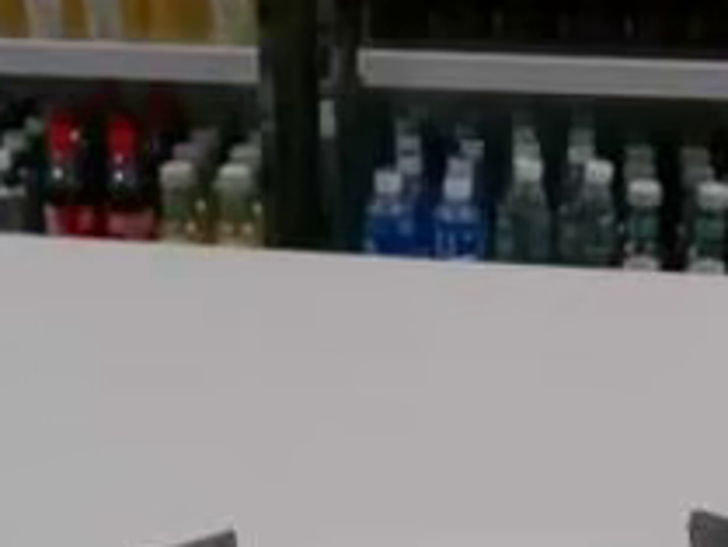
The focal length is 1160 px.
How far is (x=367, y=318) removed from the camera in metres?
0.57

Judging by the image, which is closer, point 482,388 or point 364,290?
point 482,388

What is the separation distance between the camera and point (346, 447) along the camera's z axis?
0.47 metres

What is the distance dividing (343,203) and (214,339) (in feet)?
2.55

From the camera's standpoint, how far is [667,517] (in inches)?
16.77

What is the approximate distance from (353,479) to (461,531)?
51mm

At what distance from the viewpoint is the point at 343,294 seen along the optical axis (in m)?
0.59

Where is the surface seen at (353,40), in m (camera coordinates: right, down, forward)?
(-0.009, -0.254, 1.276)

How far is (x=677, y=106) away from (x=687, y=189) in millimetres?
194

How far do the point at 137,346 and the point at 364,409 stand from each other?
118 mm

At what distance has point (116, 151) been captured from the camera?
55.07 inches

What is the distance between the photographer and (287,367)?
0.53 metres

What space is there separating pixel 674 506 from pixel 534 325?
5.77 inches

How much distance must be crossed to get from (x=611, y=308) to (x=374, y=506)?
0.20m

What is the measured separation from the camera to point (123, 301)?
58.1cm

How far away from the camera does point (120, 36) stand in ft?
4.40

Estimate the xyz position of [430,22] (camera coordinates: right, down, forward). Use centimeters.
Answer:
(7.7, -28.1, 130.7)

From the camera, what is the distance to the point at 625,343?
0.54m

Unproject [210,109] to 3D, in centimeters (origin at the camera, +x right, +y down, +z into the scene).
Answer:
(-20.1, -21.7, 156.2)
